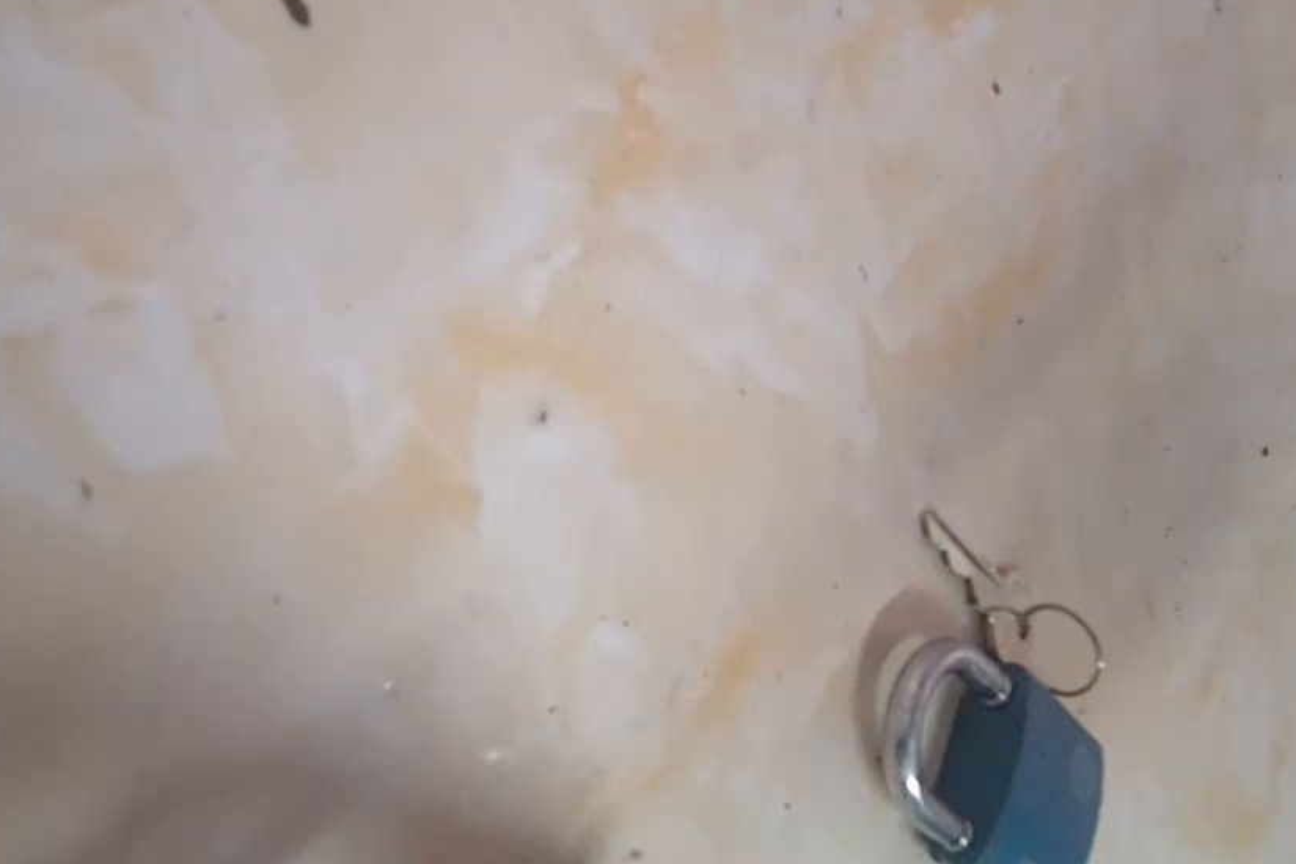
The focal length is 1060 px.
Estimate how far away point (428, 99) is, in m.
0.124
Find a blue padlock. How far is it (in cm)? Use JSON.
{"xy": [1003, 816], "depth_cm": 18.6}
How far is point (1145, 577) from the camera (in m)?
0.252
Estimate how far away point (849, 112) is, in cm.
17.6
